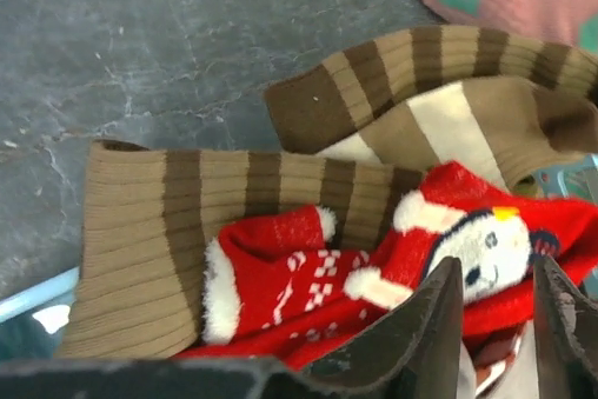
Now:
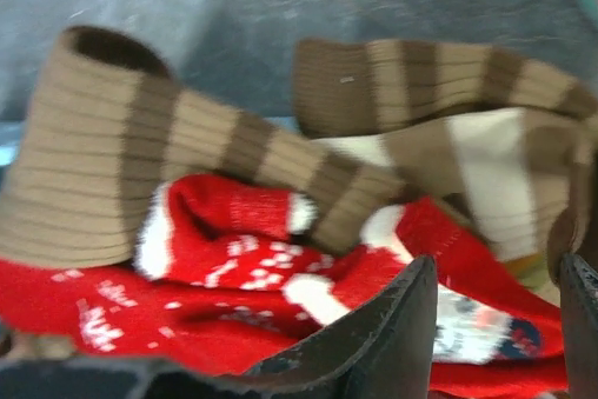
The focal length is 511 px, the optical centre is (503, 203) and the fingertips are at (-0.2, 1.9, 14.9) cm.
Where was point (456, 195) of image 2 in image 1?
[434, 164]
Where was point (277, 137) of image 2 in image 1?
[285, 159]
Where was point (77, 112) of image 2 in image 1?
[124, 202]
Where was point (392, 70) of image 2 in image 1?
[346, 75]
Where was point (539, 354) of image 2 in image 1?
[558, 252]
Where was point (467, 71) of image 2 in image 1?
[402, 54]
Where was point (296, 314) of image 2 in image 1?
[359, 313]
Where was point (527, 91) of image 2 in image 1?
[451, 52]
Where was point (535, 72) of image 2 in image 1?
[449, 33]
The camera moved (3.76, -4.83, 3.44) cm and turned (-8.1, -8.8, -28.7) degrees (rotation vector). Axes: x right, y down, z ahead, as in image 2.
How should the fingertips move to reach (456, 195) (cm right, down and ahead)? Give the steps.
Same point in image 1: (434, 164)
Lens distortion: small
With the camera's turn undone = (434, 164) rotated by (8.1, 8.8, 28.7) degrees = (555, 84)
Shift in y = 84 − 195 = -111 px
Pixels from centre = 84 − 203 = -119 px
Depth = (focal length × move down − pixels from centre × move ahead) ÷ shift = (511 × (-4.83) − (-119) × 3.44) ÷ (-111) = (-2468.13 − (-409.36)) ÷ (-111) = -2058.77 ÷ (-111) = 18.5 cm
Right of the camera = (x − centre x) × depth ÷ focal length = (456 − 503) × 18.5 ÷ 511 = -1.7 cm
Down from the camera = (y − centre y) × depth ÷ focal length = (195 − 203) × 18.5 ÷ 511 = -0.3 cm
From the fingertips = (right, down, depth) − fingertips = (-1.7, -0.3, 18.5) − (-0.2, 1.9, 14.9) = (-1.5, -2.2, 3.6) cm
If I closed now, would that point be between the fingertips? no
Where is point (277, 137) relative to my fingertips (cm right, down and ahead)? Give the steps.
Same point in image 1: (285, 159)
Lens distortion: small
With the camera's turn undone = (285, 159) rotated by (8.1, 8.8, 28.7) degrees = (428, 11)
Shift in x = 428 − 277 = 151 px
Pixels from centre = 428 − 503 = -75 px
Depth = (focal length × move right − pixels from centre × move ahead) ÷ shift = (511 × 3.76 − (-75) × 3.44) ÷ 151 = (1921.36 − (-258)) ÷ 151 = 2179.36 ÷ 151 = 14.4 cm
Right of the camera = (x − centre x) × depth ÷ focal length = (277 − 503) × 14.4 ÷ 511 = -6.4 cm
Down from the camera = (y − centre y) × depth ÷ focal length = (137 − 203) × 14.4 ÷ 511 = -1.9 cm
From the fingertips = (right, down, depth) − fingertips = (-6.4, -1.9, 14.4) − (-0.2, 1.9, 14.9) = (-6.2, -3.8, -0.5) cm
If I closed now, would that point be between the fingertips? no
